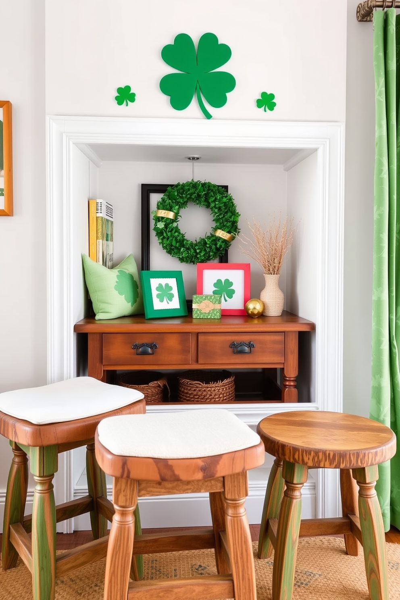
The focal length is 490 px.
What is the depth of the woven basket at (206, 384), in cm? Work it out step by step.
Opposite edges: (178, 386), (234, 386)
Physical size ≈ 24.5 cm
Size in the image = 234 - 178 = 56 px
Depth = focal length × physical size / size in the image = 490 × 24.5 / 56 = 214.4 cm
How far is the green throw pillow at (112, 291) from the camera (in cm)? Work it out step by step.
Opposite edges: (130, 254), (130, 315)
Physical size ≈ 26.6 cm
Size in the image = 315 - 254 = 61 px
Depth = focal length × physical size / size in the image = 490 × 26.6 / 61 = 213.7 cm
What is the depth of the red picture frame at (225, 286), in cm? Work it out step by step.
Opposite edges: (196, 289), (250, 289)
Physical size ≈ 25.7 cm
Size in the image = 250 - 196 = 54 px
Depth = focal length × physical size / size in the image = 490 × 25.7 / 54 = 233.2 cm
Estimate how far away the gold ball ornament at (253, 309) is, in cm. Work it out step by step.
Opposite edges: (254, 298), (254, 317)
Physical size ≈ 8.8 cm
Size in the image = 317 - 298 = 19 px
Depth = focal length × physical size / size in the image = 490 × 8.8 / 19 = 226.9 cm
